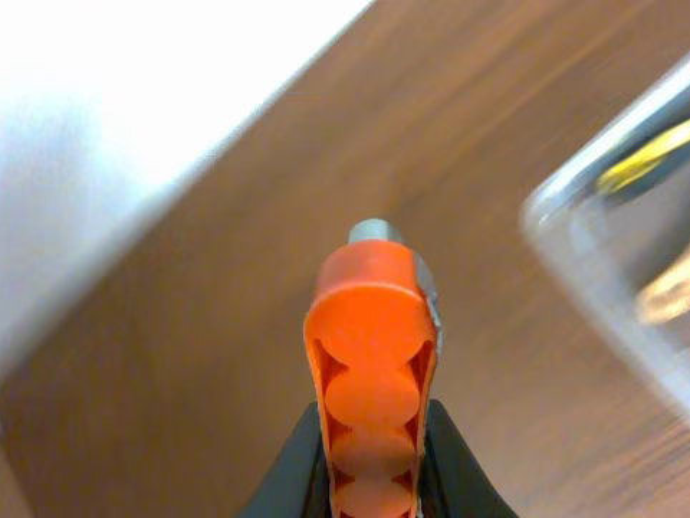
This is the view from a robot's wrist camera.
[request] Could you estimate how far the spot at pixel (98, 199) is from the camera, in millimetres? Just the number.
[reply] 414
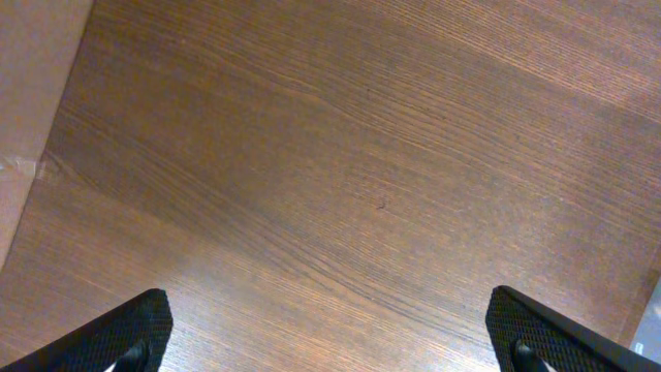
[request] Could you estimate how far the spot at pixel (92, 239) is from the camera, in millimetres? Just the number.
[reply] 360
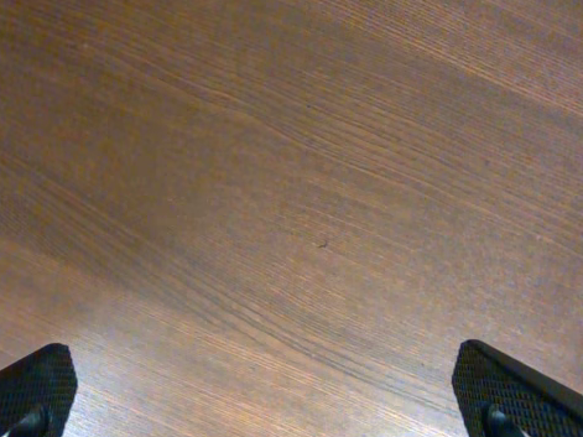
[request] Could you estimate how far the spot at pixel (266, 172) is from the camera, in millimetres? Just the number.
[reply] 339
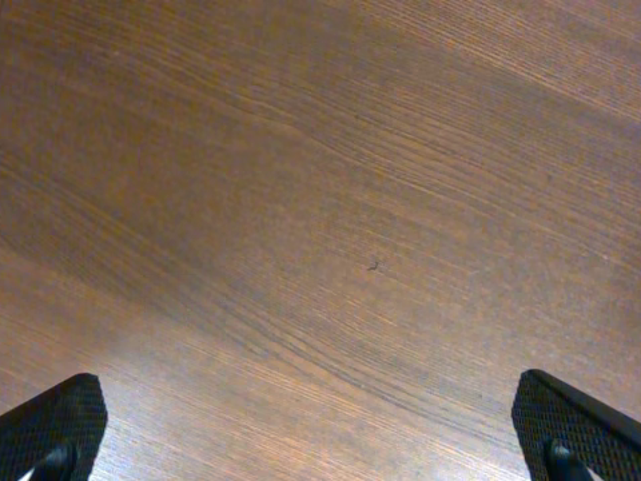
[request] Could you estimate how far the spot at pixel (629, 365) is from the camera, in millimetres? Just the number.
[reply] 336
